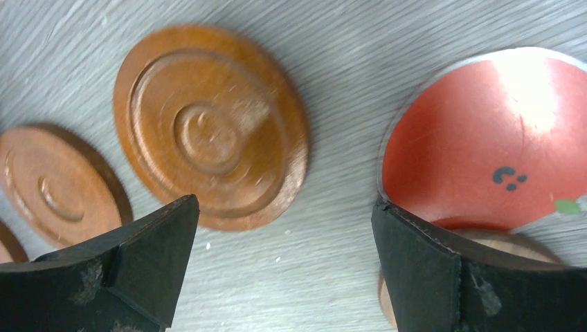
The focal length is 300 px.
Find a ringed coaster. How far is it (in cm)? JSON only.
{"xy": [212, 127], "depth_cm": 15.1}
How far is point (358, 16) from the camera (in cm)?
11.7
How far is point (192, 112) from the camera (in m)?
0.151
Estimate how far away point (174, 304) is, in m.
0.121
